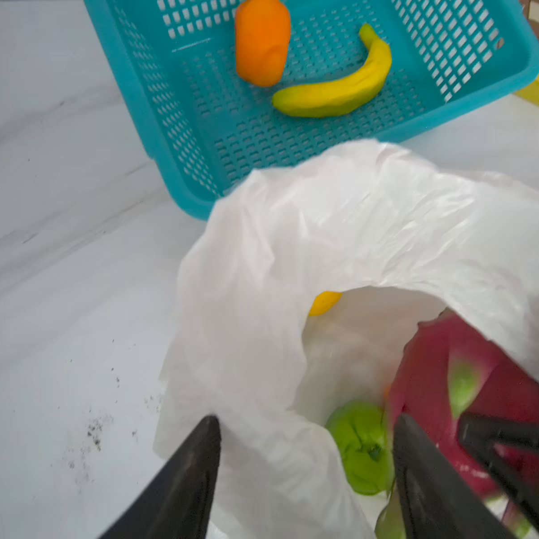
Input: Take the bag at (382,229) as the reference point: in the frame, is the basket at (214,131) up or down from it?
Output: up
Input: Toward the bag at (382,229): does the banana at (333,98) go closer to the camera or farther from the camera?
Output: closer
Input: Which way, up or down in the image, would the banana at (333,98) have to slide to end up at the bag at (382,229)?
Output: down
